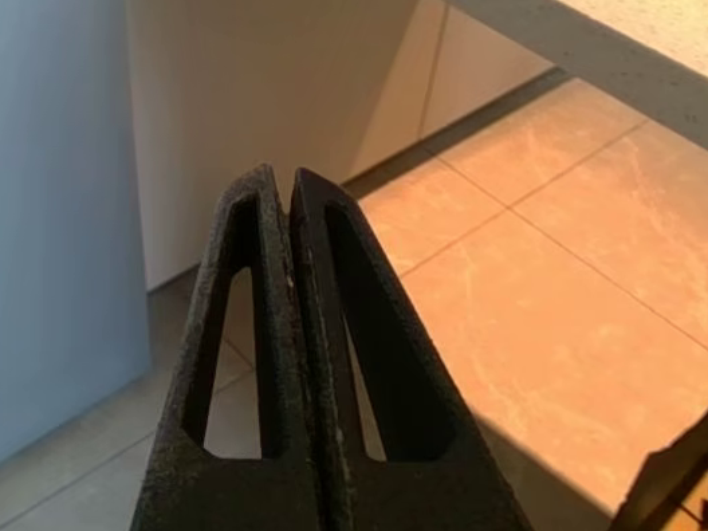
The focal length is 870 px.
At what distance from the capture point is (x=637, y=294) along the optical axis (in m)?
1.52

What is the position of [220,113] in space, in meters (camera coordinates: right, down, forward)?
(-0.183, -0.207, 1.157)

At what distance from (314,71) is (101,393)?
561 mm

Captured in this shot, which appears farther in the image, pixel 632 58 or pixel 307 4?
pixel 307 4

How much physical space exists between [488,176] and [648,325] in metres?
0.39

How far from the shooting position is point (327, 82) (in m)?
1.29

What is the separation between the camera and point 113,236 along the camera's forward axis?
103.2 centimetres

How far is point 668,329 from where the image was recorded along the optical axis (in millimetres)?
1473

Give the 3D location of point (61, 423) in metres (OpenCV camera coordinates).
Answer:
(-0.422, 0.228, 1.207)

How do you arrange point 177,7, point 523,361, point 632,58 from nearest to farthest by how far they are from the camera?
point 632,58
point 177,7
point 523,361

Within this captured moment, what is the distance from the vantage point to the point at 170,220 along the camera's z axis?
4.030ft

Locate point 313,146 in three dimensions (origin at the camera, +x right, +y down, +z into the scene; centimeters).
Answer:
(-6.8, -18.7, 136.4)

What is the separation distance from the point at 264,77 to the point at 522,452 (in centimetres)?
64.7

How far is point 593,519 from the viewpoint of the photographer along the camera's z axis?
124.7cm

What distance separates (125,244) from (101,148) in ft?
0.54

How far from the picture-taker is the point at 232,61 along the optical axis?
111.2cm

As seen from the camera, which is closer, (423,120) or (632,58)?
(632,58)

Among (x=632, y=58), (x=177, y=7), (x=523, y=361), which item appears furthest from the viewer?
(x=523, y=361)

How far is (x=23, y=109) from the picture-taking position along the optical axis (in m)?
0.82

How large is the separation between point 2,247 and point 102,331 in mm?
256

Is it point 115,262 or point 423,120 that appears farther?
point 423,120

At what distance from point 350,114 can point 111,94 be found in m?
0.56

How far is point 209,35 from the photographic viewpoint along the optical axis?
1047 mm
